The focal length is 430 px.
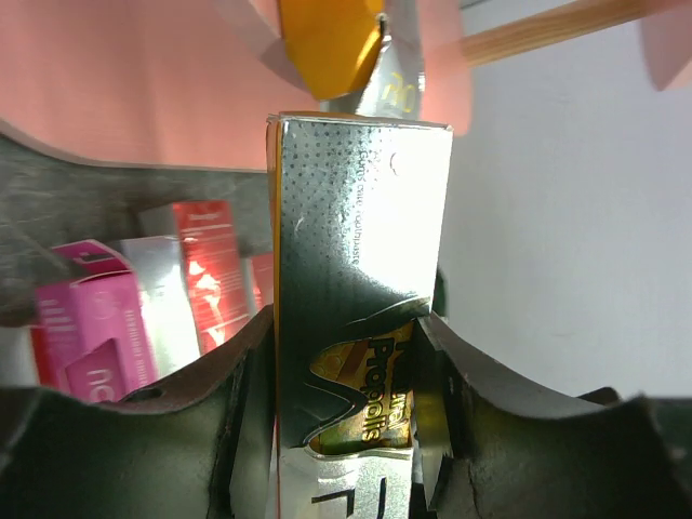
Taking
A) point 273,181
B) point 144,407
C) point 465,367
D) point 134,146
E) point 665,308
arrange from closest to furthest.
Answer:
point 144,407 → point 465,367 → point 273,181 → point 134,146 → point 665,308

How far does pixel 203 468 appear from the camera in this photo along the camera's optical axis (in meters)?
0.064

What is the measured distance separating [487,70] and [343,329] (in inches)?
29.88

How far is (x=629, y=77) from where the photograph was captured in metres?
0.654

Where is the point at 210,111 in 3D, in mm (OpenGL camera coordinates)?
(-115, 122, -343)

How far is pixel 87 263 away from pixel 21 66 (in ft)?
0.371

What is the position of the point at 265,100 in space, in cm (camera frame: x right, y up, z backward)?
(-8.3, 15.5, -40.6)

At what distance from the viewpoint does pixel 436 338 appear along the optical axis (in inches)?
4.21

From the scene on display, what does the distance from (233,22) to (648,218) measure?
0.733 metres

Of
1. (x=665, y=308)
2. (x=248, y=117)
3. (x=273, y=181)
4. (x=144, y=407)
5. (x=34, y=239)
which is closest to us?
(x=144, y=407)

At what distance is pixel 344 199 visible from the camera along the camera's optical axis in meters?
0.110

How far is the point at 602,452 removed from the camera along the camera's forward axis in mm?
39

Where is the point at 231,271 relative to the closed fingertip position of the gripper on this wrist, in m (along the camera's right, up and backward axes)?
(-0.093, 0.010, -0.183)

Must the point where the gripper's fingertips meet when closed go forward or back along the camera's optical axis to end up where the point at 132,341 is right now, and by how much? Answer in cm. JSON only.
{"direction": "forward", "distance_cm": 6.8}

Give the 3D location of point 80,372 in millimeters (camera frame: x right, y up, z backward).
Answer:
(-136, -56, -210)

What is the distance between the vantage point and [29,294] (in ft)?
0.802

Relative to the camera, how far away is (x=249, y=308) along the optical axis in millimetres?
345

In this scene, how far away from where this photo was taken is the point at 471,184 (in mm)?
784

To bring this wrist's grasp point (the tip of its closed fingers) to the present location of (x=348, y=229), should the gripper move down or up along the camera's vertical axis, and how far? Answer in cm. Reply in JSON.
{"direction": "up", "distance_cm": 2.7}

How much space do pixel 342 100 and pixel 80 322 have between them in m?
0.158

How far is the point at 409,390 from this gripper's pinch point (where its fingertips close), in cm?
3.4

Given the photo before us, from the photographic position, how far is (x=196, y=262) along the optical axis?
0.992 feet

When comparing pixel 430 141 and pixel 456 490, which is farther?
pixel 430 141

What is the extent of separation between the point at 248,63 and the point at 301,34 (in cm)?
27.0

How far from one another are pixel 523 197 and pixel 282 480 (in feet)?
2.367

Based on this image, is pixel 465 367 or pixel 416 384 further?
pixel 416 384
